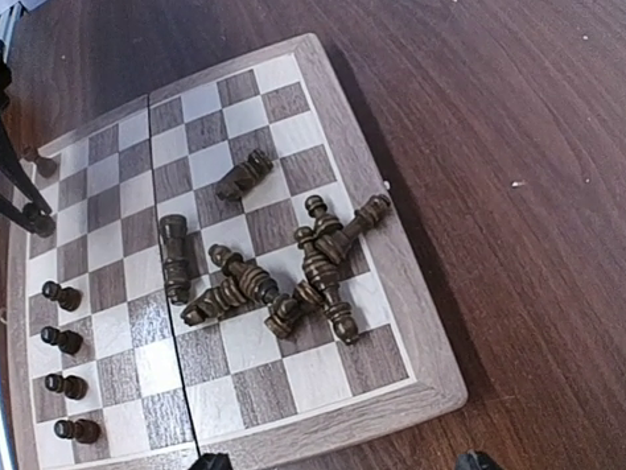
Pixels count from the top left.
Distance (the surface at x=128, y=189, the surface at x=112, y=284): 7.0 cm
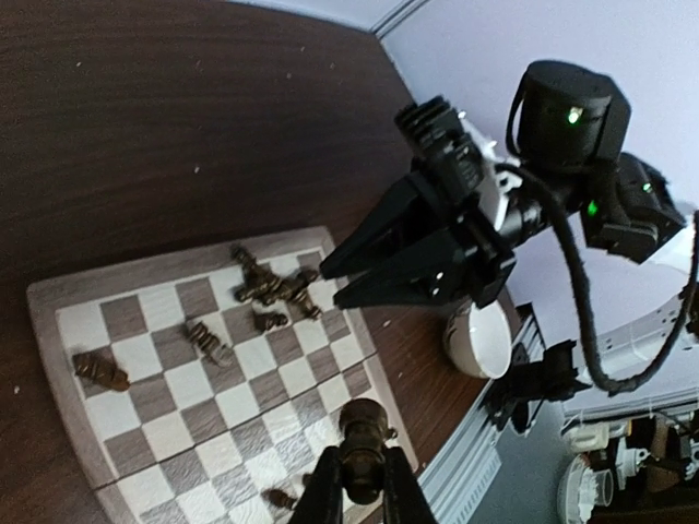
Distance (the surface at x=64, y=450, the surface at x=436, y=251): 28.7 cm
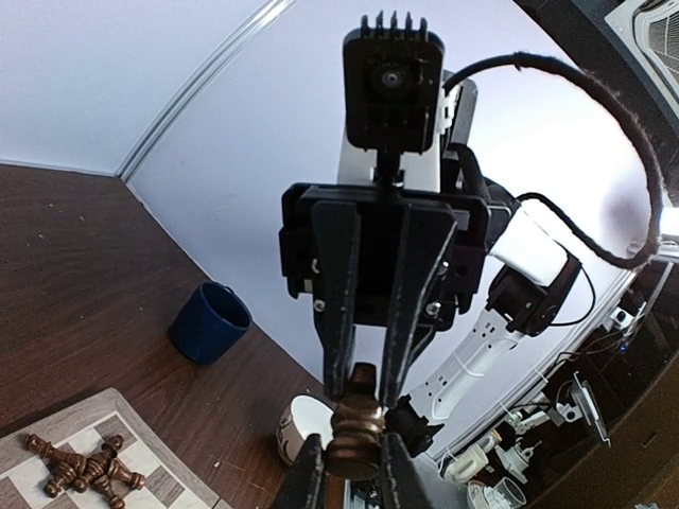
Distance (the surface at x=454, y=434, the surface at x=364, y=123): 81.8 cm
